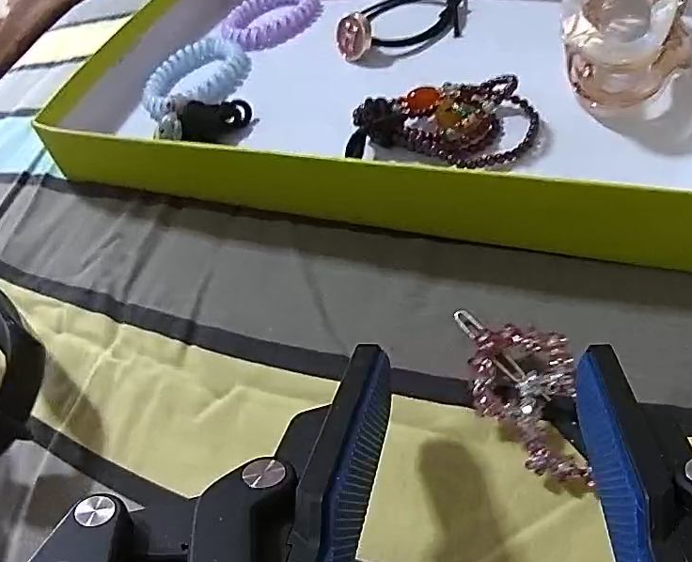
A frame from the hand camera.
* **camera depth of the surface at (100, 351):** 18.4 centimeters
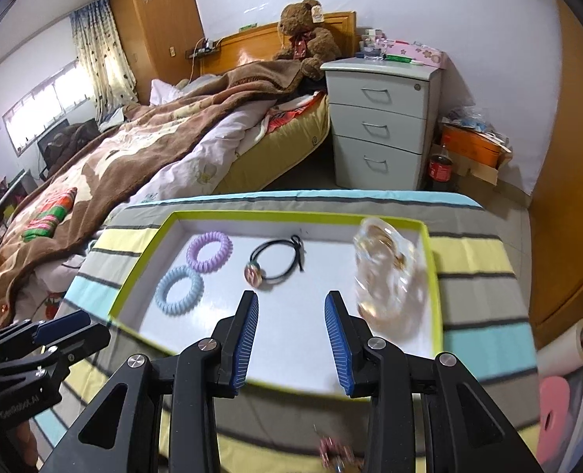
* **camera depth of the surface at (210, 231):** 27.1 centimeters
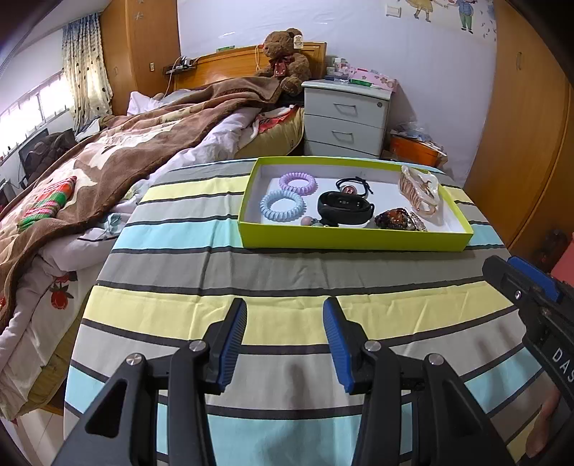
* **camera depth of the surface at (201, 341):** 7.9 centimeters
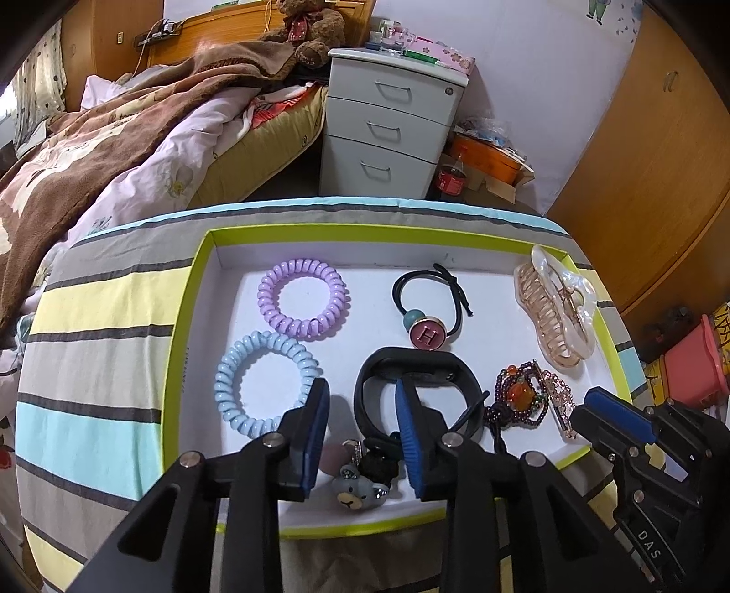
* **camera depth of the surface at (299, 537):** 7.4 centimeters
